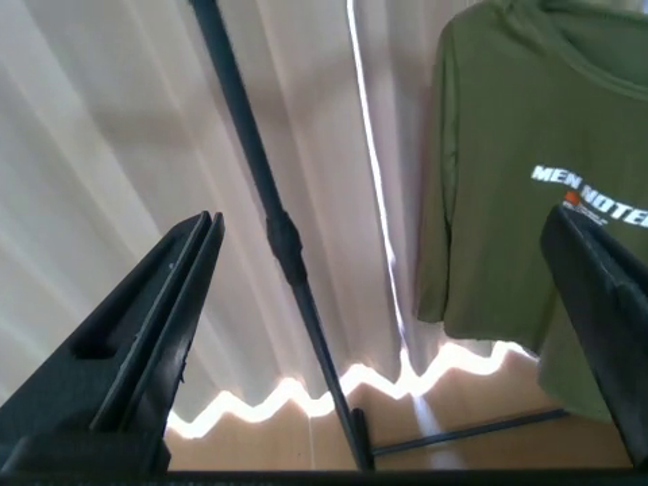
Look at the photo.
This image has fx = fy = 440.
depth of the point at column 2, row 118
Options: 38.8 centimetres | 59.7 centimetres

59.7 centimetres

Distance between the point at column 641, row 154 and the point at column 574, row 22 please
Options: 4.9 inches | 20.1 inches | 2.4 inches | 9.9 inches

4.9 inches

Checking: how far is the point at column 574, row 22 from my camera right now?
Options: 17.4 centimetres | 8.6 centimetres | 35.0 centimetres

35.0 centimetres

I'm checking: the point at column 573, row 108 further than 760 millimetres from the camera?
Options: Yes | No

No

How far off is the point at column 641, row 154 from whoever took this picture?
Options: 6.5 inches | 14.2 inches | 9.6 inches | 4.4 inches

14.2 inches

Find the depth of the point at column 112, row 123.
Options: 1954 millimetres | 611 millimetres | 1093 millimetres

611 millimetres

